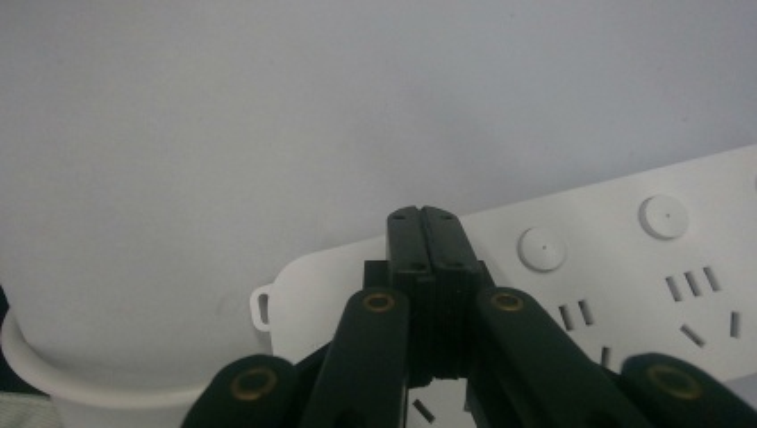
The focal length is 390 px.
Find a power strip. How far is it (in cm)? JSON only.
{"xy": [629, 250], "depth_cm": 12.4}
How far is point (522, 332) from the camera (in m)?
0.061
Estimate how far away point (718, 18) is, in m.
0.187
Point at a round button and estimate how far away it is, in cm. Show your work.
Location: (543, 252)
Edge pixels: (518, 250), (565, 250)
Span in the image = 565 - 518 = 47 px
Actual span ≈ 1.5 cm
Depth = focal length * actual span / span in the image = 390 * 1.5 / 47 = 12.4 cm
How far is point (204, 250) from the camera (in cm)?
15.4
